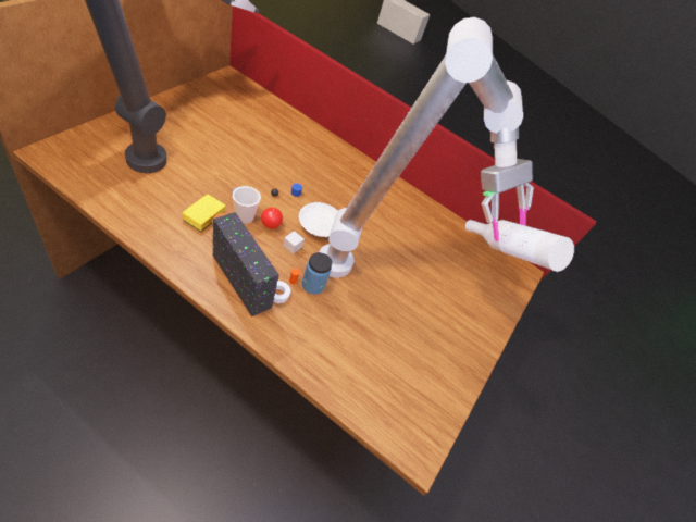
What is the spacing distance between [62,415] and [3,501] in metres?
0.260

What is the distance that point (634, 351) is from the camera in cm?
225.9

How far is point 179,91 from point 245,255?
89.1 cm

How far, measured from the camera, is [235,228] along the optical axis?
3.731 feet

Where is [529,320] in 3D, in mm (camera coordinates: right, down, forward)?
(873, 286, 2218)

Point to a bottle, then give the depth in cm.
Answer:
(527, 244), 103.2 cm

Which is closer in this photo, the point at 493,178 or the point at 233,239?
the point at 493,178

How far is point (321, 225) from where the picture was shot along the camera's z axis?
141.5 centimetres

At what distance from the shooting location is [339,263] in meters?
1.292

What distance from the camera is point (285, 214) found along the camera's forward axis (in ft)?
4.631

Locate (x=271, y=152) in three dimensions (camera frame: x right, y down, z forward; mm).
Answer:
(-262, -370, 1572)

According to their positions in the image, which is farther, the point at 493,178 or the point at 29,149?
the point at 29,149

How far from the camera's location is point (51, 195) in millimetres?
1503

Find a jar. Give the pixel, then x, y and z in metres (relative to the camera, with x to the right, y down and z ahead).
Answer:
(317, 273), at (-0.080, 0.032, 1.182)

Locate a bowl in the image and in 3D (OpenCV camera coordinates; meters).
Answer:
(318, 219), at (-0.093, -0.130, 1.428)

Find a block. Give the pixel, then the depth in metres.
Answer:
[293, 241], 1.301 metres

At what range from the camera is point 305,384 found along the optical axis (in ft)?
3.583

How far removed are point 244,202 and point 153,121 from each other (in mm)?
325

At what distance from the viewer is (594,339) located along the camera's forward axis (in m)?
2.243

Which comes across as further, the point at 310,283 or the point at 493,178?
the point at 310,283

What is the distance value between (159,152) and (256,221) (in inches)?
14.42
